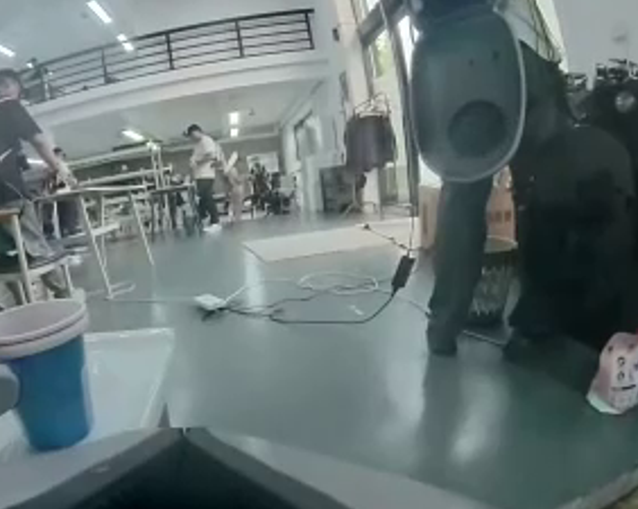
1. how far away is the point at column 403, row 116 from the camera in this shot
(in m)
Looks like 4.280 m.
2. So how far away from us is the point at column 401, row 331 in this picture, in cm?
Depth: 146.6 cm.
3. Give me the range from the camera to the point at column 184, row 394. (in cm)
Approximately 101.5 cm.
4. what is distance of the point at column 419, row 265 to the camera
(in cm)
Its depth is about 236.8 cm.
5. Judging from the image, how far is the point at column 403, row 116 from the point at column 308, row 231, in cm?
Approximately 190.7 cm.
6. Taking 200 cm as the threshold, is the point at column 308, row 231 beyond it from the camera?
Yes
